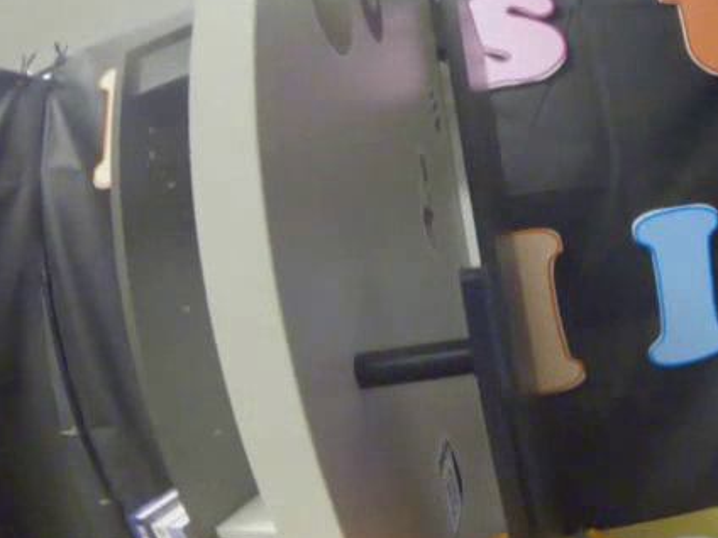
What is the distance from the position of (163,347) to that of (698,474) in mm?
905

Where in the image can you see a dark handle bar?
[414,364]

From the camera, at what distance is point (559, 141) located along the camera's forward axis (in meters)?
0.823

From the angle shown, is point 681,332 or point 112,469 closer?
point 681,332

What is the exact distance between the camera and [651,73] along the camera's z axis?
78.3cm

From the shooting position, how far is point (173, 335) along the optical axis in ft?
1.972

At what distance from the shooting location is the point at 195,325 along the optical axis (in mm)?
642

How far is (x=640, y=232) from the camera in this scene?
81.5 cm

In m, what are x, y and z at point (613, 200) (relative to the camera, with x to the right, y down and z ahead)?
(0.399, -0.134, 0.816)

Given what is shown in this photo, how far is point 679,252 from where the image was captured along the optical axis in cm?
79.9

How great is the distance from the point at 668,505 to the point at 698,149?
0.751 m

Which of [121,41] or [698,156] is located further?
[121,41]

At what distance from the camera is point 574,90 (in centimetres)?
81.5

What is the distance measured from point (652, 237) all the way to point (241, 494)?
75.7 centimetres

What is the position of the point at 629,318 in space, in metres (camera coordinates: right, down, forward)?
(0.438, 0.091, 0.826)

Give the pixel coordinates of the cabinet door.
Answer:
[325, 252]

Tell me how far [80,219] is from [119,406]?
45.1cm

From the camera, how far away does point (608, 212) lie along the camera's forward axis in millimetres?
818

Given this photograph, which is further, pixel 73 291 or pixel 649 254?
pixel 73 291
